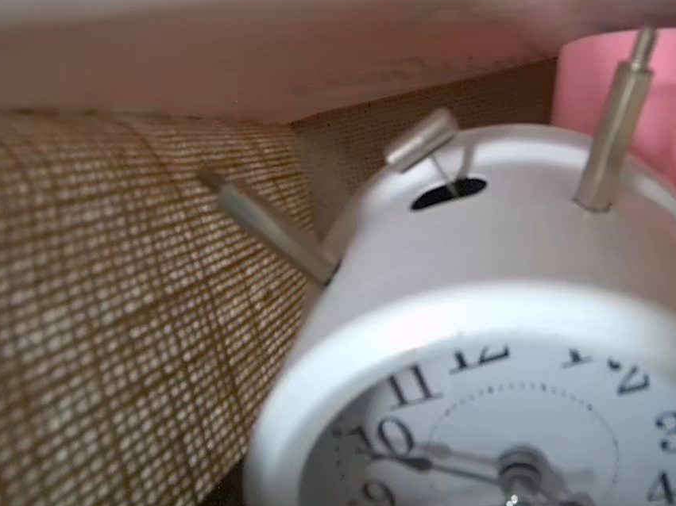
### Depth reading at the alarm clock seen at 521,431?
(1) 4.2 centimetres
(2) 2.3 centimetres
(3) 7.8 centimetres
(3) 7.8 centimetres

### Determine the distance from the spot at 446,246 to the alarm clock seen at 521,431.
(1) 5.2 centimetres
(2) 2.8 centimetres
(2) 2.8 centimetres

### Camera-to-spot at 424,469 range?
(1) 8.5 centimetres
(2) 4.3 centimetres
(1) 8.5 centimetres

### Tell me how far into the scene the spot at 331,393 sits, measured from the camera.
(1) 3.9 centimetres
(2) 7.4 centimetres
(2) 7.4 centimetres

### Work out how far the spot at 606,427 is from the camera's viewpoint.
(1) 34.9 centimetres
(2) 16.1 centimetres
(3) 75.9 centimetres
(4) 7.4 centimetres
(4) 7.4 centimetres

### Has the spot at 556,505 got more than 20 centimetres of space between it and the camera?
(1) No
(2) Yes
(1) No

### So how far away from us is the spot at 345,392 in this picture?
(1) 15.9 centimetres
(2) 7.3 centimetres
(2) 7.3 centimetres

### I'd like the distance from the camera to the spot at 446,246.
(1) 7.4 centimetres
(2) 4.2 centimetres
(1) 7.4 centimetres

